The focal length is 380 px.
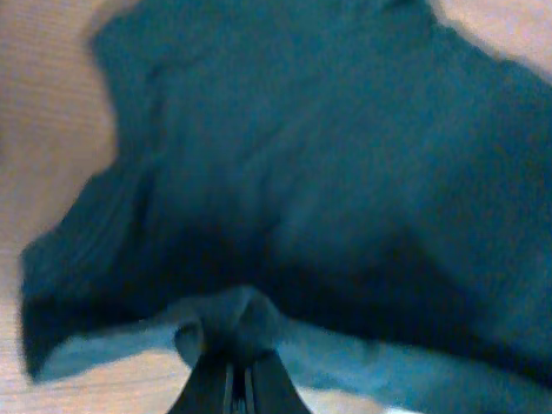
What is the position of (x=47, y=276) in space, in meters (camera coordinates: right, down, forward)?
(-0.131, 0.040, 0.208)

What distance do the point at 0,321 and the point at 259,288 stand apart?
152mm

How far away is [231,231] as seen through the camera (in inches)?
9.86

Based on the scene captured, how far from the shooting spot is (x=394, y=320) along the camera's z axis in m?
0.280

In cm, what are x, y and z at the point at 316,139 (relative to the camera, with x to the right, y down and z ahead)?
(2.8, -4.8, 27.4)

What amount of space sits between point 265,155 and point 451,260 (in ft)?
0.535

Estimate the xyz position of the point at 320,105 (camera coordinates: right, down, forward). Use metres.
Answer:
(0.031, -0.072, 0.275)

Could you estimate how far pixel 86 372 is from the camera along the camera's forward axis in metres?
0.213

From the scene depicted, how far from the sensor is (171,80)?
0.237m

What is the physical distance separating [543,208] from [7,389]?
0.402 metres

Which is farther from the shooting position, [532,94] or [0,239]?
[532,94]

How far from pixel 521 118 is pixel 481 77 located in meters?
0.051

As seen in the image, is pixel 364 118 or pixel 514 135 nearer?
pixel 364 118

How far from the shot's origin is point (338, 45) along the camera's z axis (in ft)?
0.912

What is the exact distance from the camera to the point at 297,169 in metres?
0.268

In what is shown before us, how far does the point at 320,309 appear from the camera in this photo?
0.265 meters

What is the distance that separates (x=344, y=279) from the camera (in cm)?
27.3

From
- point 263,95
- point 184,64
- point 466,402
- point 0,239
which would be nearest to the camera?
point 0,239

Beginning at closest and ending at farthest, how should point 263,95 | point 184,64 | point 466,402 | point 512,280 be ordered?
point 184,64 < point 263,95 < point 466,402 < point 512,280

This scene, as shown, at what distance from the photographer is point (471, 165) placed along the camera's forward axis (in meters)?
0.314

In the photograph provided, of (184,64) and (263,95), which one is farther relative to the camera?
(263,95)

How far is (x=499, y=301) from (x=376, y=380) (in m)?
0.120

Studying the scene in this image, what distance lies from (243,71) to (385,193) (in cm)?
13.5
